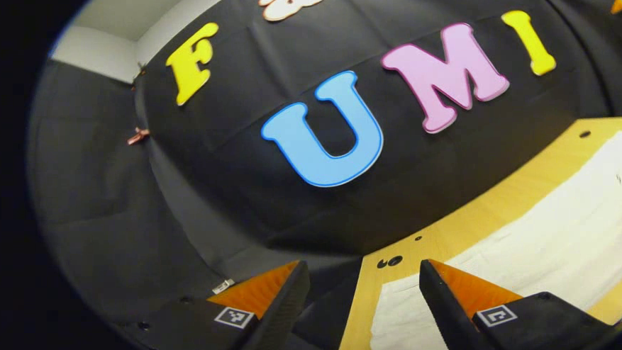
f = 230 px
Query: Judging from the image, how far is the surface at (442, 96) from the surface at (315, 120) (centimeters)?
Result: About 40.4 centimeters
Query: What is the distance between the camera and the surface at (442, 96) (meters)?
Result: About 0.563 meters
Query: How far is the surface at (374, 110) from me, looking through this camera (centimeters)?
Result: About 62.3 centimeters
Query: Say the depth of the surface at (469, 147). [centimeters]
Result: About 58.4 centimeters
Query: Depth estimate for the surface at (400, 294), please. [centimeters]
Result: About 46.6 centimeters
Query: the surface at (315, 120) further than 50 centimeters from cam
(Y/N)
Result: Y
